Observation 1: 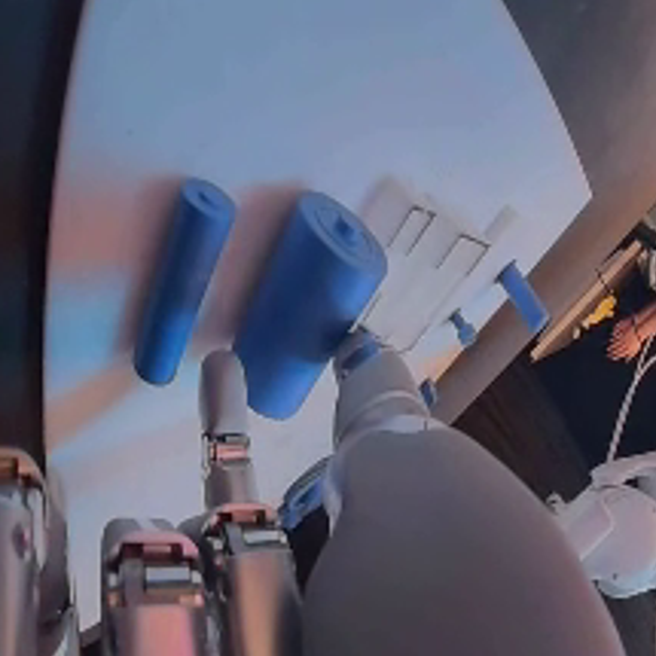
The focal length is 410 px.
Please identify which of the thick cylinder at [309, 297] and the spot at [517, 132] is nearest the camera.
The thick cylinder at [309, 297].
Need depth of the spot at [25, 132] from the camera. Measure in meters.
0.068 meters.
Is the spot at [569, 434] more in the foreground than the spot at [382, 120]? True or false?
False.
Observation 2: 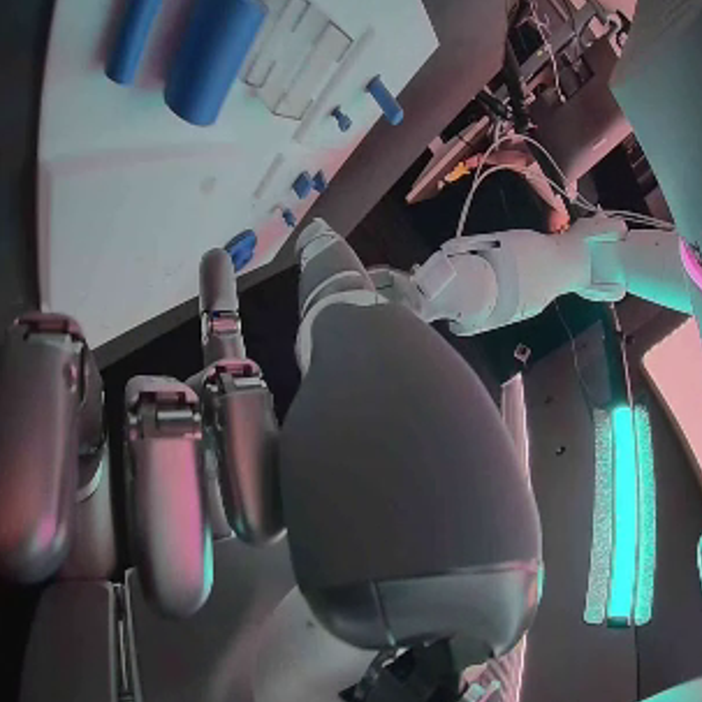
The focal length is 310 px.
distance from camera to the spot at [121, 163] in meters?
0.135 meters.
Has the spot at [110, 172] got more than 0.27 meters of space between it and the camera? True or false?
False.
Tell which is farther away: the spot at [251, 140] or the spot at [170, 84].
The spot at [251, 140].
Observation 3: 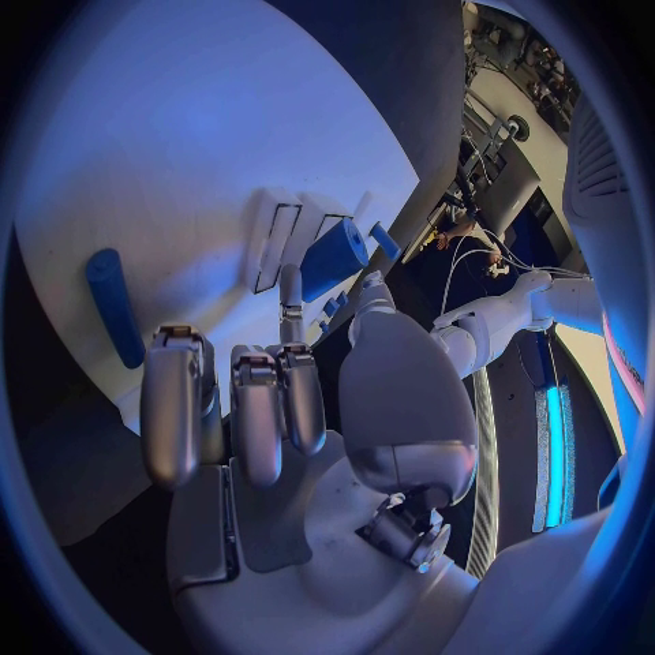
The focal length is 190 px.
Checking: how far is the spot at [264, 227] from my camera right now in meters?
0.089 meters.
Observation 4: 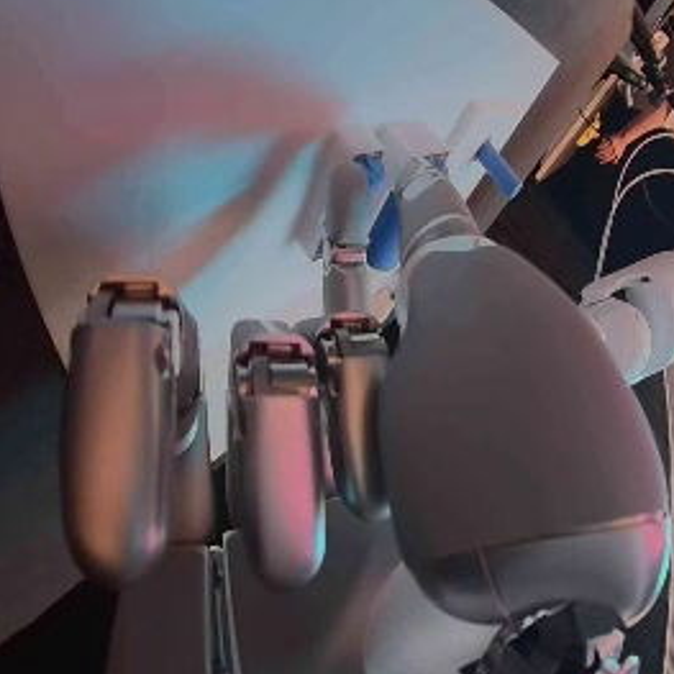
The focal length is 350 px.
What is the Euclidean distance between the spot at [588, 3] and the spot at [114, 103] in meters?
0.341 meters.
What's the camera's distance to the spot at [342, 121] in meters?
0.121 meters.
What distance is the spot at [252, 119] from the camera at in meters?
0.094 meters.
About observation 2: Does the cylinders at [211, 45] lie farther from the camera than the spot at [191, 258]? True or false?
False.
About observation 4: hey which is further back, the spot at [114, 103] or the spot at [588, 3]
The spot at [588, 3].
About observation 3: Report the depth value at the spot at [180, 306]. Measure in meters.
0.085 meters.
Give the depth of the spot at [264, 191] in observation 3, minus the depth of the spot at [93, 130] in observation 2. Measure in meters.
-0.023 meters.
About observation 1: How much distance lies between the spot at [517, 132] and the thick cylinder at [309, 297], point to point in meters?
0.128 meters.
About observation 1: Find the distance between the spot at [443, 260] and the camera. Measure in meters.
0.179 meters.
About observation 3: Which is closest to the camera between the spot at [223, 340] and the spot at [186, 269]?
The spot at [186, 269].
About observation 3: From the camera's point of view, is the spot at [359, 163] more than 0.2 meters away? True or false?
False.
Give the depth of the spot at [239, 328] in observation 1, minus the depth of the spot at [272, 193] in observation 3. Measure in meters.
0.067 meters.
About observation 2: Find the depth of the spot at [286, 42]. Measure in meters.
0.148 meters.
